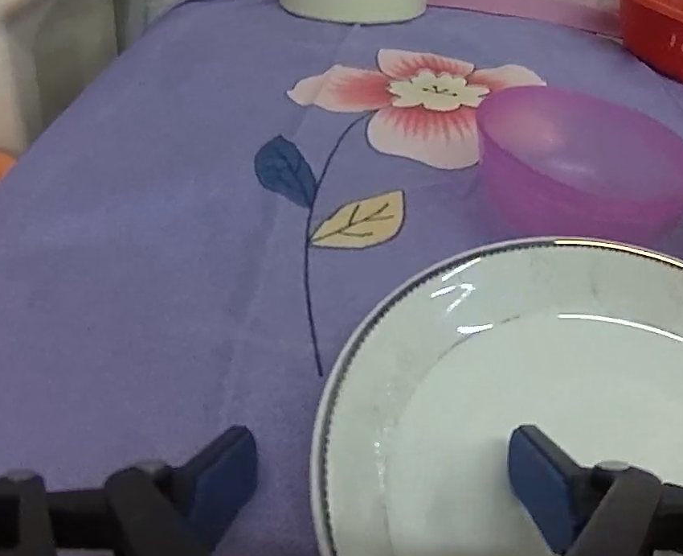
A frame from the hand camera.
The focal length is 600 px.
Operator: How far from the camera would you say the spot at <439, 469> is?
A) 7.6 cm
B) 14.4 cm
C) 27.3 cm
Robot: B) 14.4 cm
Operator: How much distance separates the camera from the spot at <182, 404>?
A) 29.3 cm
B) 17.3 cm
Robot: B) 17.3 cm
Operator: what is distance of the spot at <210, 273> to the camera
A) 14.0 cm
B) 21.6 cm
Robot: B) 21.6 cm
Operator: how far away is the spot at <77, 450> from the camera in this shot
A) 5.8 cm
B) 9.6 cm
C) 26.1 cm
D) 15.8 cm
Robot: D) 15.8 cm
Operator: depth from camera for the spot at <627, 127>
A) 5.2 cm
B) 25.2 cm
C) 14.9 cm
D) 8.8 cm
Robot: B) 25.2 cm
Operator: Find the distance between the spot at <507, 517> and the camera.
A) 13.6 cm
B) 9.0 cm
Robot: A) 13.6 cm
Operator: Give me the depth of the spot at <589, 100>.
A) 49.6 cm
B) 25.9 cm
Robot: B) 25.9 cm
